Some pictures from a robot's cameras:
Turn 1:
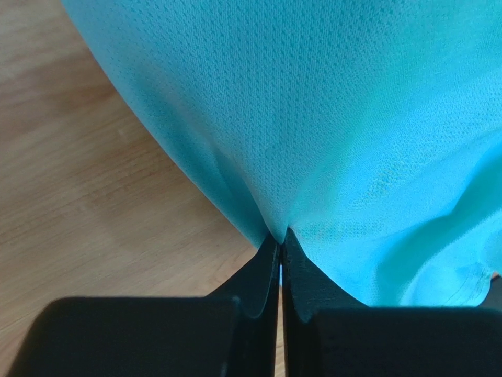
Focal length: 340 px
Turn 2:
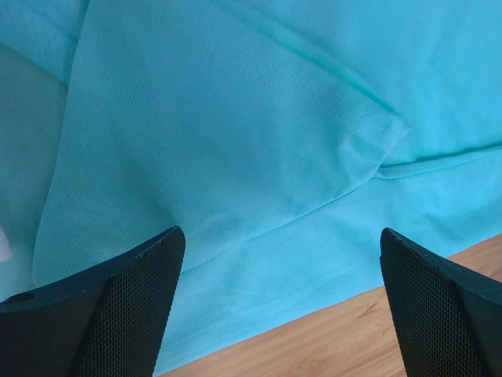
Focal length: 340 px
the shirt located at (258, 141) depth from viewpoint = 0.181m.
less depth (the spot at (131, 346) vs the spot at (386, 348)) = The spot at (131, 346).
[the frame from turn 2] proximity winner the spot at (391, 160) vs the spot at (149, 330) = The spot at (149, 330).
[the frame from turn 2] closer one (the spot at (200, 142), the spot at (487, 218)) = The spot at (200, 142).
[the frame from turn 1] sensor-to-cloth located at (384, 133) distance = 0.136m.
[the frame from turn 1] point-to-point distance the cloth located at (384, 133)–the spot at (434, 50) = 0.036m.
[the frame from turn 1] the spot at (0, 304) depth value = 0.127m.
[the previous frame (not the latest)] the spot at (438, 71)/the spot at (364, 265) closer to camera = The spot at (438, 71).
